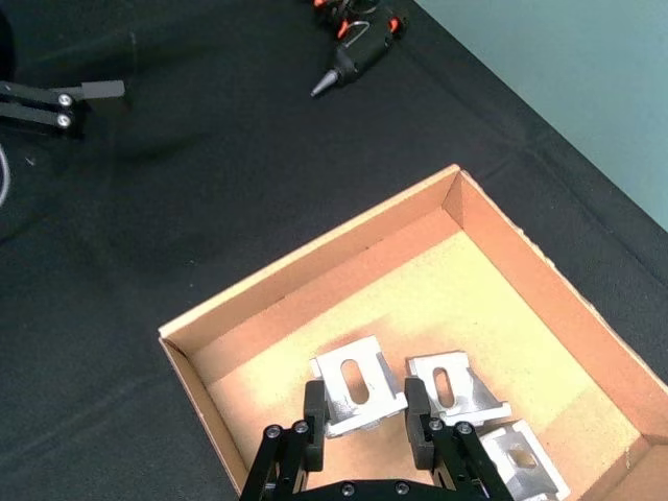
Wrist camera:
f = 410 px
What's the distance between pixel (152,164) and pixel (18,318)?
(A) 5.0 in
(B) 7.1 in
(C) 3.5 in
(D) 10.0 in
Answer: (A) 5.0 in
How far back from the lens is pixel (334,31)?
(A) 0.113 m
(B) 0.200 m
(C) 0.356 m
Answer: (C) 0.356 m
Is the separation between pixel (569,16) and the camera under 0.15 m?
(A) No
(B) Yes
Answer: (A) No
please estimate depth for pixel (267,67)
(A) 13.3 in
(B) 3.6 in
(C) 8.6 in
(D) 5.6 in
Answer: (A) 13.3 in
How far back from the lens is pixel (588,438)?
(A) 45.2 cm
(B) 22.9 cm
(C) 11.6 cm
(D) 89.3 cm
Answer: (B) 22.9 cm
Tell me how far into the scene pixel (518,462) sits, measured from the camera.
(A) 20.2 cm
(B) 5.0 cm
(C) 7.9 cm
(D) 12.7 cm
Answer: (A) 20.2 cm
